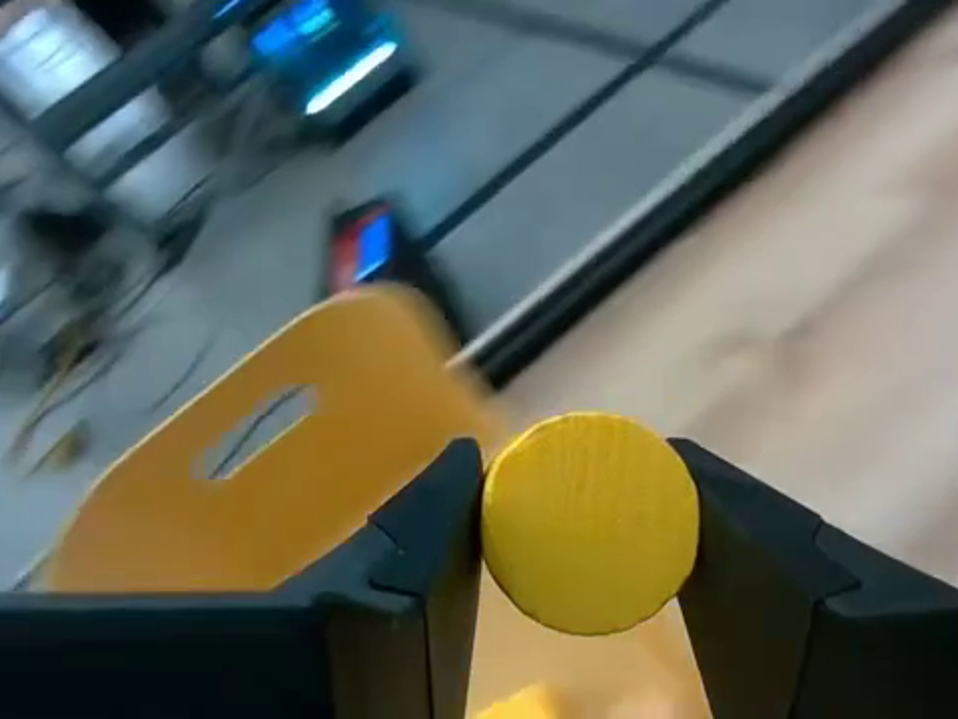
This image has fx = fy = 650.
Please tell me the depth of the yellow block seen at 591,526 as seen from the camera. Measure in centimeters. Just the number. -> 8.5
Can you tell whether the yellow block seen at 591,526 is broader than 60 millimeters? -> No
